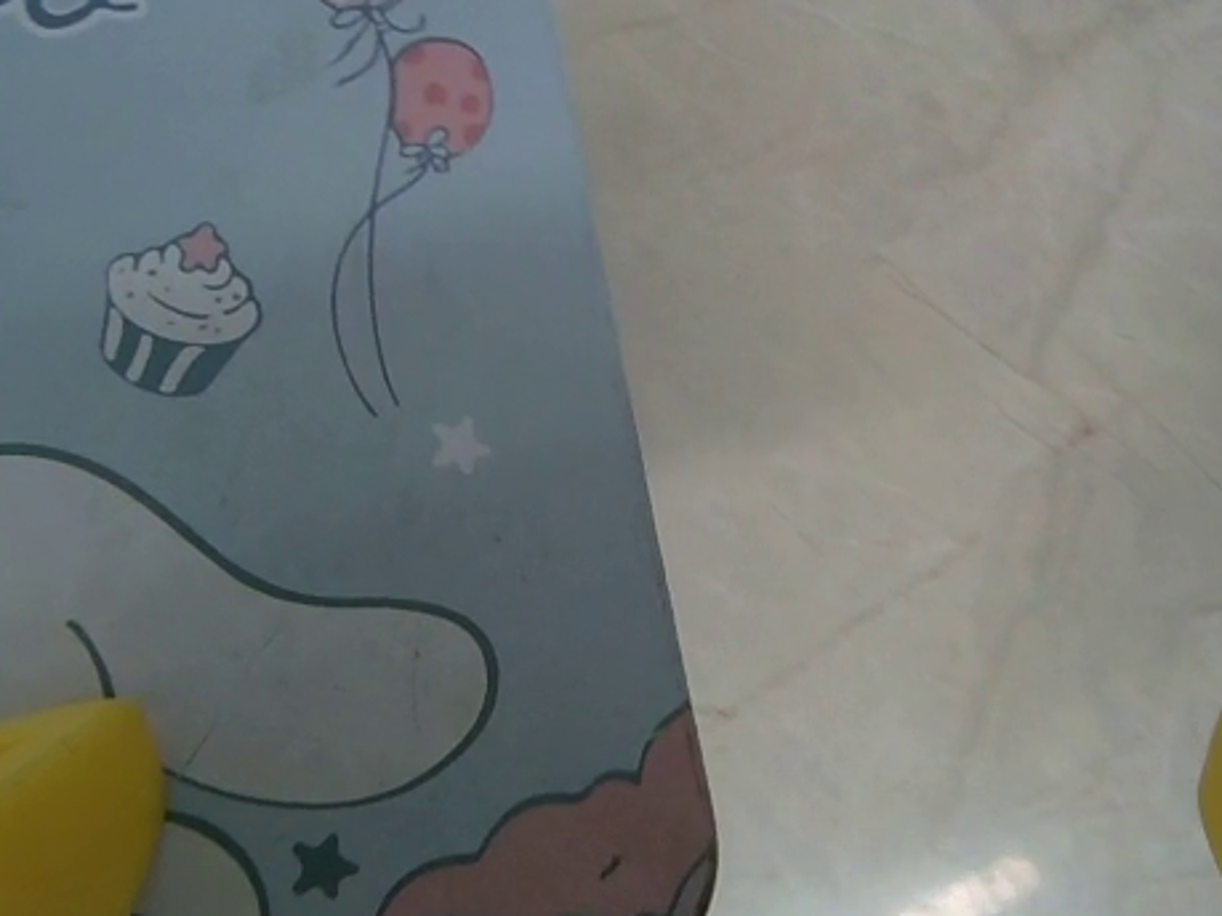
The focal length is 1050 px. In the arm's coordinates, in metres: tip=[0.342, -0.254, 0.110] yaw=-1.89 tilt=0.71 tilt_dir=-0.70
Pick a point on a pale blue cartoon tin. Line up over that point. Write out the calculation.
Pale blue cartoon tin: pixel (238, 390)
Going straight down, the gripper lands at: (656, 745)
Offset right in the picture ≈ -0.040 m
Offset up in the picture ≈ 0.033 m
Picture right, in the arm's axes = (cos(yaw), sin(yaw)) = (cos(-1.89), sin(-1.89)) = (-0.314, -0.949)
Picture up, in the arm's axes = (-sin(yaw), cos(yaw)) = (0.949, -0.314)
Move = offset right * picture right + offset up * picture up = -0.040 * (-0.314, -0.949) + 0.033 * (0.949, -0.314) = (0.044, 0.028) m
Target = tip + move = (0.342, -0.254) + (0.044, 0.028) = (0.386, -0.226) m
Length of the move = sqrt(0.044^2 + 0.028^2) = 0.052 m
Lined up before moving (within 0.02 m)? 0.052 >= 0.02, so no
